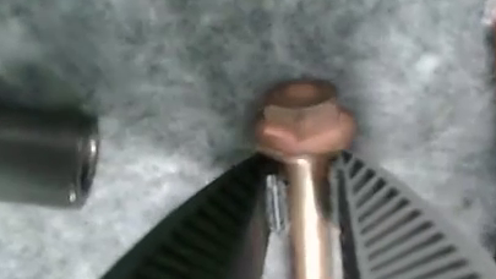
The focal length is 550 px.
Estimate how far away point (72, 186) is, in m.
0.113
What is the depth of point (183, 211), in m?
0.105
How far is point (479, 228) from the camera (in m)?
0.134
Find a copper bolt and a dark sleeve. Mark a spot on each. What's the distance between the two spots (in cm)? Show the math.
Copper bolt: pixel (308, 215), depth ≈ 11.8 cm
Dark sleeve: pixel (7, 149), depth ≈ 10.9 cm
Gap across the image ≈ 6.1 cm
Depth gap = 11.8 − 10.9 = 0.9 cm
Total distance = √(gap across the image² + depth gap²) = √(6.1² + 0.9²) = 6.2 cm
